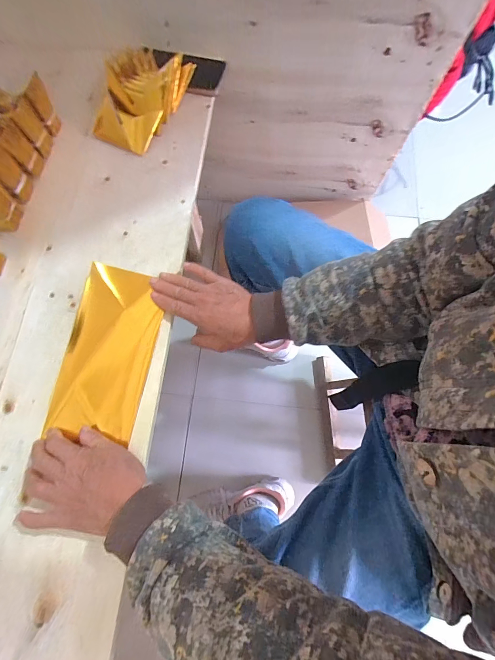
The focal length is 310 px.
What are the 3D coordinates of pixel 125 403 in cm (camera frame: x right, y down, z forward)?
(-15.8, 9.5, 40.2)

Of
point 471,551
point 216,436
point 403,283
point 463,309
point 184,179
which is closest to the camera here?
point 471,551

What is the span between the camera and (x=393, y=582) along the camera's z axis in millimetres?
317

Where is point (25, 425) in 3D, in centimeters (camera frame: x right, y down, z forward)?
(-27.4, 11.8, 38.3)

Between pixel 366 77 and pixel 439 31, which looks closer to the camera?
pixel 439 31

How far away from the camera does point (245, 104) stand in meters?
0.672

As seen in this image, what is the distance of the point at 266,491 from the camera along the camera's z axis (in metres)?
0.677

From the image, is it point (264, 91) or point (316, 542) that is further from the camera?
point (264, 91)

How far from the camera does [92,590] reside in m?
0.332

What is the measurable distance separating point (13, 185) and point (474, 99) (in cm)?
110.9

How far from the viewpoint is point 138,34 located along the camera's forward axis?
1.872 ft

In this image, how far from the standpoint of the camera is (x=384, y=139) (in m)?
0.729

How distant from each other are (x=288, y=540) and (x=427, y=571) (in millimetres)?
149

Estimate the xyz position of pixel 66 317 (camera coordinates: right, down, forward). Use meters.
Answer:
(-0.247, -0.016, 0.423)

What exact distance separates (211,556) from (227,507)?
44.4cm

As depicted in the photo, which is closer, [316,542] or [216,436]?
[316,542]

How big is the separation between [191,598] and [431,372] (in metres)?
0.250

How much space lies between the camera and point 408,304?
1.047 feet

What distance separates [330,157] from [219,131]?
286 mm

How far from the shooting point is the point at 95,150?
0.504 metres

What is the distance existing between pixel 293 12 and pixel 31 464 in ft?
2.484

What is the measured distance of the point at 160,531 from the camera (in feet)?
0.883

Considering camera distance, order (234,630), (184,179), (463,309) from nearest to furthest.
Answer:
(234,630), (463,309), (184,179)
